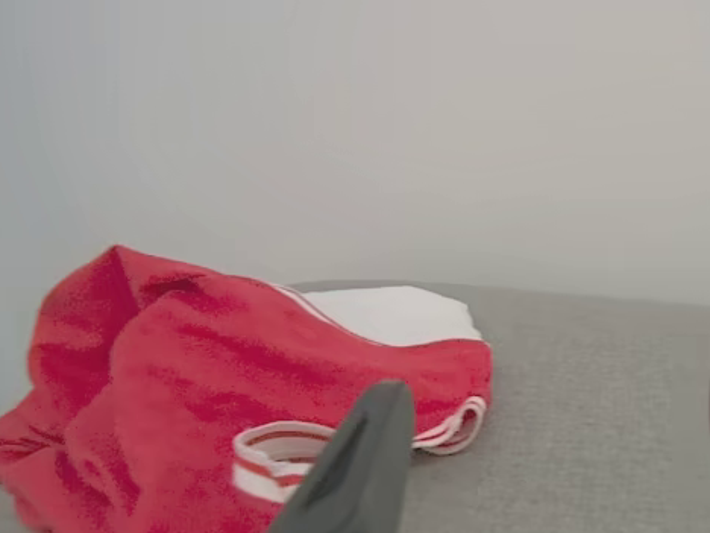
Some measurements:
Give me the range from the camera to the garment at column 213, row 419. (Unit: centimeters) Approximately 31.1 cm.
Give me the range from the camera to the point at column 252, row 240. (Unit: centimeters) Approximately 67.6 cm.
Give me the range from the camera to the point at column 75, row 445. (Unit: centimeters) Approximately 31.9 cm.
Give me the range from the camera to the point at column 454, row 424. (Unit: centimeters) Approximately 32.1 cm.
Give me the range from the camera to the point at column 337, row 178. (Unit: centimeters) Approximately 62.5 cm.
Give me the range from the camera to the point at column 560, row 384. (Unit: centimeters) Approximately 37.3 cm.
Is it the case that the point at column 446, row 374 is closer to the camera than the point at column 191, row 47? Yep
